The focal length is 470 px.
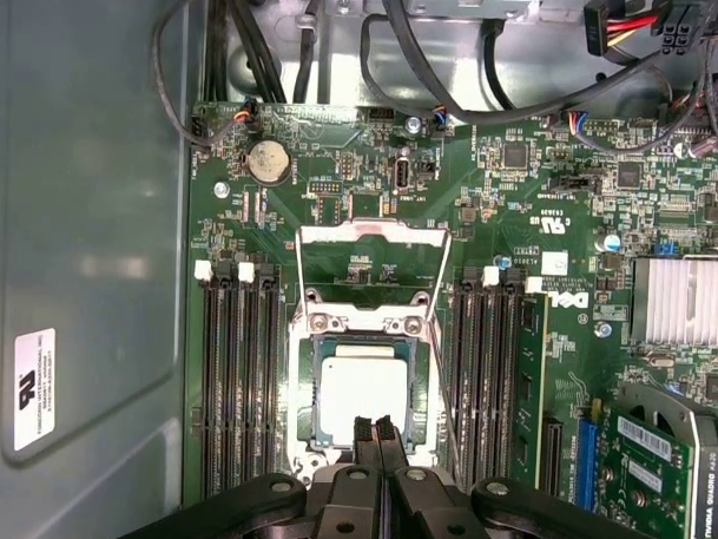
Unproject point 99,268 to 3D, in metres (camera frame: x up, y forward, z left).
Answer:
(0.000, 0.156, 0.088)

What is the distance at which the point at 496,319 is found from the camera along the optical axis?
0.235 metres

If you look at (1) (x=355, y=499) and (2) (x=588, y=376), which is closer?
(1) (x=355, y=499)

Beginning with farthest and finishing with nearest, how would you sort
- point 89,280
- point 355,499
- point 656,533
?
1. point 656,533
2. point 89,280
3. point 355,499

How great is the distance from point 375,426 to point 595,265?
0.500 ft

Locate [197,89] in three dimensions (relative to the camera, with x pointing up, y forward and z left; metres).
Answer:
(0.094, 0.243, 0.084)

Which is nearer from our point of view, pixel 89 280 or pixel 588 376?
pixel 89 280

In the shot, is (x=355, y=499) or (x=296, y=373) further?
(x=296, y=373)

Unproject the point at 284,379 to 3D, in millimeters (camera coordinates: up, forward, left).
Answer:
(-56, 236, 38)

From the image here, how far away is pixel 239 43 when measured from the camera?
0.249m

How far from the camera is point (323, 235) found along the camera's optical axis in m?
0.232

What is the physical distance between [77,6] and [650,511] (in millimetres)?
278

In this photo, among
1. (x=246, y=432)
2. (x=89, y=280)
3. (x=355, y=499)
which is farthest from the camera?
(x=246, y=432)

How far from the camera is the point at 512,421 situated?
0.236m

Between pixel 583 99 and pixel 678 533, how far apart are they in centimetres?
18.9

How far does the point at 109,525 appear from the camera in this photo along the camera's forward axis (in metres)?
0.171

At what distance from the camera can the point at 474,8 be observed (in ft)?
0.531

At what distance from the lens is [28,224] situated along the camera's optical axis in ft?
0.394

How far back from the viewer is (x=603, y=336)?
9.41 inches

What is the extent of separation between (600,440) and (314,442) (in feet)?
0.461

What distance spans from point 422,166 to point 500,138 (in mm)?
44

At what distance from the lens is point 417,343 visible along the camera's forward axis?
23.7 centimetres

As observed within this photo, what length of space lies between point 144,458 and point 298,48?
0.710 feet
